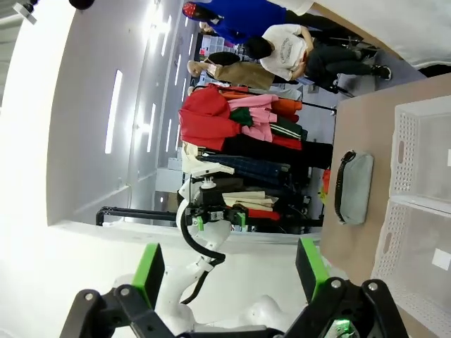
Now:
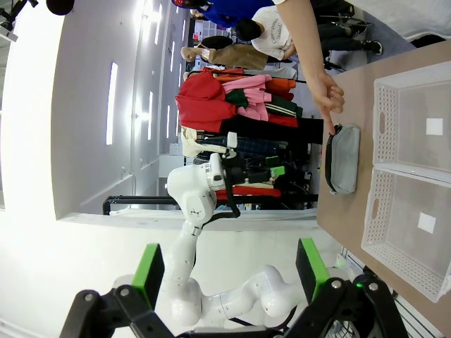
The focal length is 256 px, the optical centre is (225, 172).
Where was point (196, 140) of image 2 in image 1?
[197, 156]
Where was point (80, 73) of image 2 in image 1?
[84, 78]
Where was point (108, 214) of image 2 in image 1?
[101, 225]
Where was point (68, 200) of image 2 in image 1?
[60, 206]
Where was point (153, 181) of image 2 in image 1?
[149, 194]
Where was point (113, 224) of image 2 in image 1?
[105, 236]
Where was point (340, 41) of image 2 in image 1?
[350, 65]
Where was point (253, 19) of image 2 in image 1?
[263, 37]
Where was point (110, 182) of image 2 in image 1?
[105, 192]
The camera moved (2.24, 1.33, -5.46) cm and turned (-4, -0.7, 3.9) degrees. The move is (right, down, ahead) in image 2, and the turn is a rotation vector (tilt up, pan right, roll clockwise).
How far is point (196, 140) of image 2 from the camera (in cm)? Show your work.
Match in image 1: (197, 156)
Lens distortion: small
With the camera's turn undone = (197, 156) rotated by (4, 0.7, -3.9) degrees = (198, 140)
Disparity in x = 198 - 196 = 2 px, too small to triangulate
Depth by eye ≈ 192.3 cm
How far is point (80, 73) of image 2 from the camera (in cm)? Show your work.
Match in image 1: (84, 78)
Lens distortion: too large to triangulate
Depth by eye ≈ 200.2 cm
